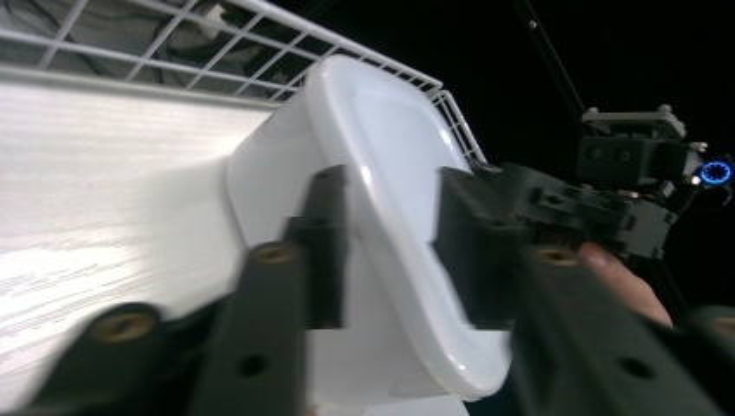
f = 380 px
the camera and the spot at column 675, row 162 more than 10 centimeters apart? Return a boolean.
true
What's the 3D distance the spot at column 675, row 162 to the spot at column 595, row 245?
8.6 centimeters
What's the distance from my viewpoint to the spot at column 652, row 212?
21.4 centimeters
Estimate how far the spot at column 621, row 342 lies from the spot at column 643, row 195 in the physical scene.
23.6 centimeters
